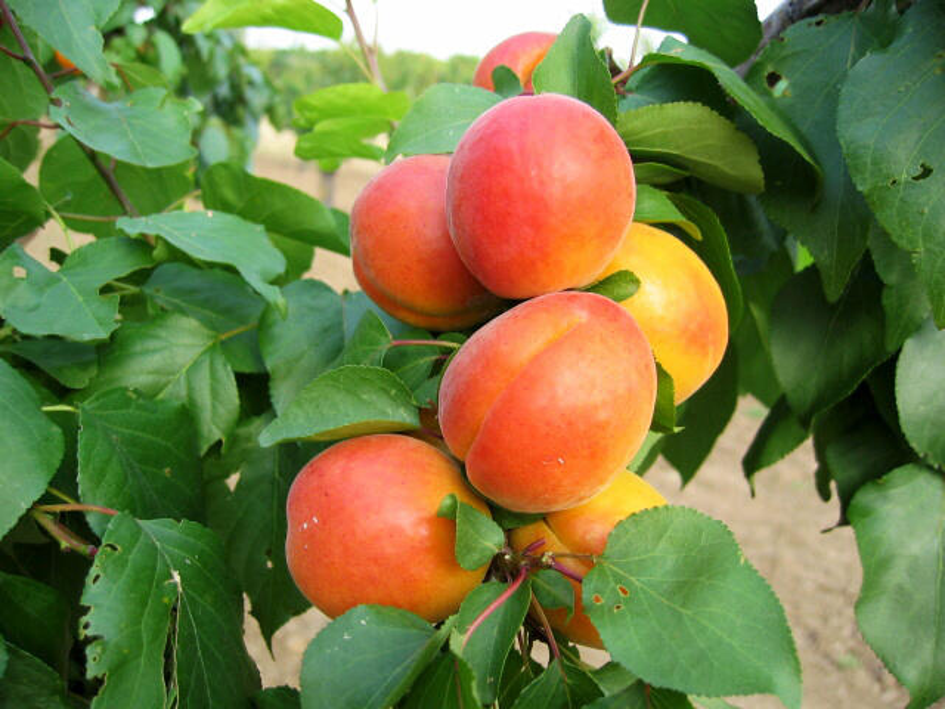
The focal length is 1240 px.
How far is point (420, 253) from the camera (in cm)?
31.1
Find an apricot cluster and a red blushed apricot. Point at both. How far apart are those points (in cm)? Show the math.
Apricot cluster: at (517, 365), depth ≈ 26.9 cm
Red blushed apricot: at (550, 401), depth ≈ 26.3 cm
Offset across the image ≈ 1.0 cm
Depth offset = 26.9 - 26.3 = 0.6 cm
Total distance = √(offset across the image² + depth offset²) = √(1.0² + 0.6²) = 1.2 cm
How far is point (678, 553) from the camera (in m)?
0.27
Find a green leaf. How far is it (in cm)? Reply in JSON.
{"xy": [793, 176], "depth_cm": 34.6}
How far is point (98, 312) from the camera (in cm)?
33.7
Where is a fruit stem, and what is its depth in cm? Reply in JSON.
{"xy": [496, 603], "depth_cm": 27.0}
